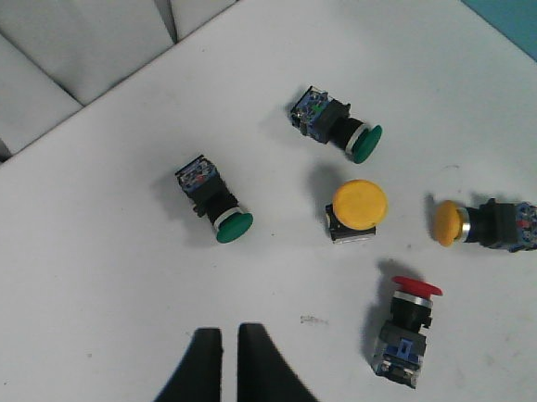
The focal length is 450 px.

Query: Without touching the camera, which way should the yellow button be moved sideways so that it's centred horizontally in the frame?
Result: left
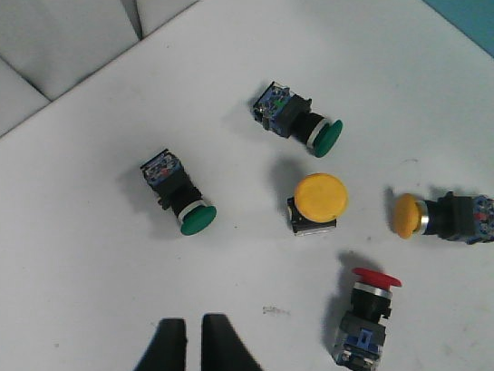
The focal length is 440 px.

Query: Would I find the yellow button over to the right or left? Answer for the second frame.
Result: right
